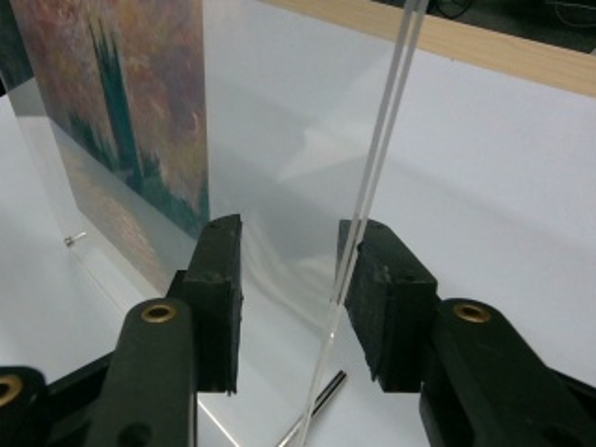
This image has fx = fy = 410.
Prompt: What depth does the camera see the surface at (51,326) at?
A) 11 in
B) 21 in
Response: A) 11 in

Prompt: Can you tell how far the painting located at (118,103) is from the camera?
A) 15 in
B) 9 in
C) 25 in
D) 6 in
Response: D) 6 in

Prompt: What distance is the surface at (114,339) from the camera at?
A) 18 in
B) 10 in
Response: B) 10 in

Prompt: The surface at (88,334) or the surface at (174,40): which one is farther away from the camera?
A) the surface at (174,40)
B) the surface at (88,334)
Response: B) the surface at (88,334)

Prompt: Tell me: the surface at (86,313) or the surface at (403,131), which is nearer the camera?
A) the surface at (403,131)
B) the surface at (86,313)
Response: B) the surface at (86,313)

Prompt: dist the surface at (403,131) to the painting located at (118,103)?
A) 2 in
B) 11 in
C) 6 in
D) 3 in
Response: B) 11 in

